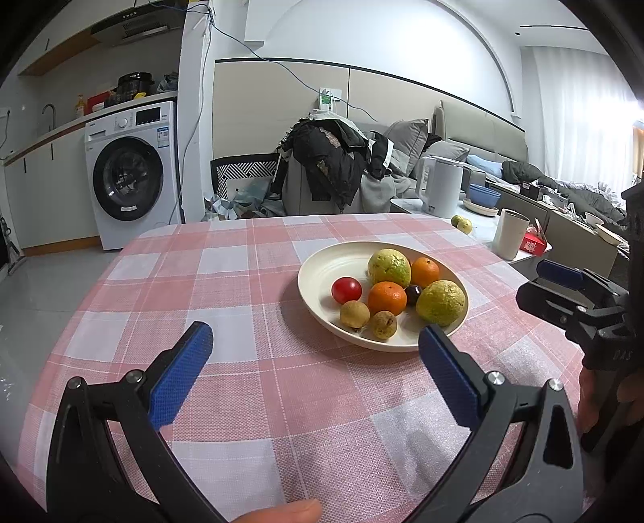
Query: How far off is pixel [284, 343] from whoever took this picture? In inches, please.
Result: Its depth is about 9.7 inches.
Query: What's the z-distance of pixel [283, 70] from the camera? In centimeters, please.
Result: About 152.2 centimeters.
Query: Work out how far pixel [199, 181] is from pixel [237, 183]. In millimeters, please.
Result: About 528 millimeters.
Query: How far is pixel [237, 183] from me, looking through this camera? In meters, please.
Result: Roughly 1.907 meters from the viewpoint.
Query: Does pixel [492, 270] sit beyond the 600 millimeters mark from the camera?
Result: no
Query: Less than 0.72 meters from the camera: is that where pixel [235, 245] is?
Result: yes
